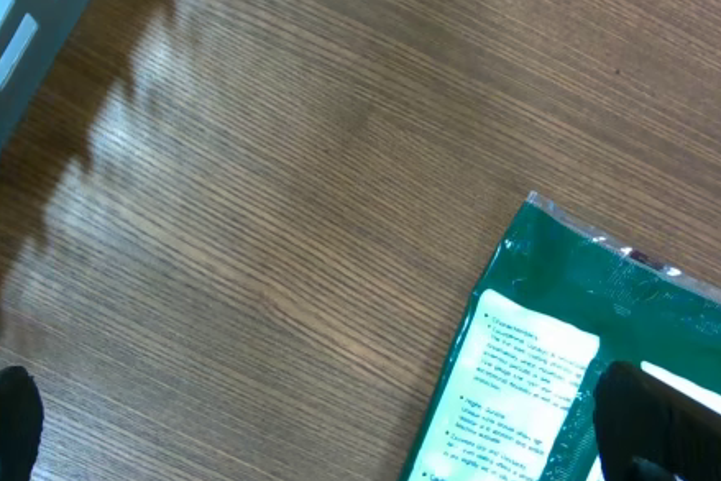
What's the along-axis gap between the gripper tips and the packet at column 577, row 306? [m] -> Approximately 0.116 meters.
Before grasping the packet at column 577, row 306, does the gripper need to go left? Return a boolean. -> False
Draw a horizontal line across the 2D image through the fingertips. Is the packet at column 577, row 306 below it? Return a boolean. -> False.
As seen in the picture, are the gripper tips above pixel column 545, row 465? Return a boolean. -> True.
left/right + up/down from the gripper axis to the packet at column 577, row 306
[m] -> 0.112 meters right, 0.066 meters down.
